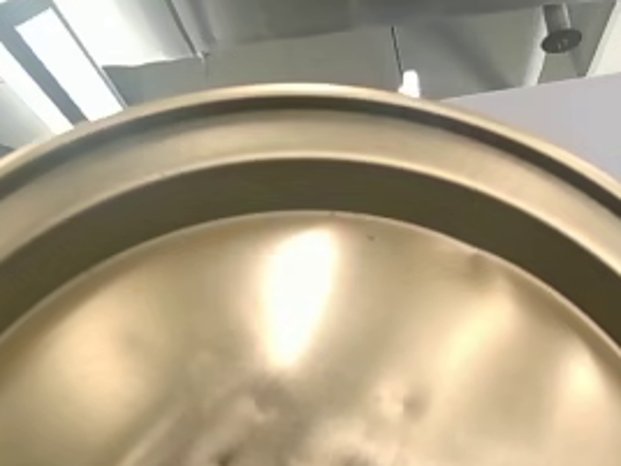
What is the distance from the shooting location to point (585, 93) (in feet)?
1.520

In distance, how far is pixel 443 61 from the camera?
1969 mm

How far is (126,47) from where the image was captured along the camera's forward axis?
150.6 centimetres

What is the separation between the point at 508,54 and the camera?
197.5 cm

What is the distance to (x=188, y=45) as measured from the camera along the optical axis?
1522mm
